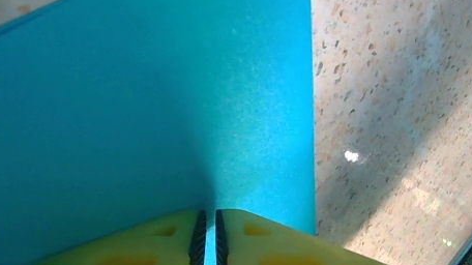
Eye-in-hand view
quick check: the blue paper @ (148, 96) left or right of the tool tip I'm going with left.
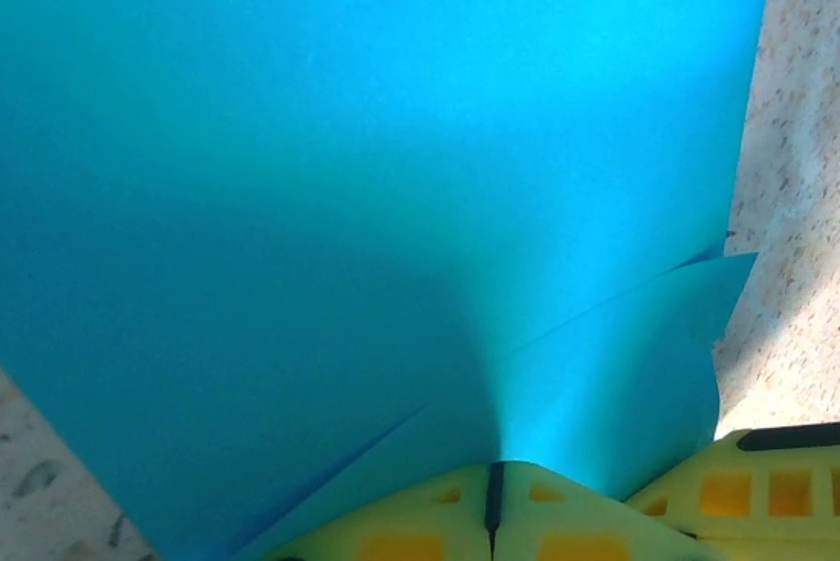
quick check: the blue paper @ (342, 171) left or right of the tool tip I'm going with left.
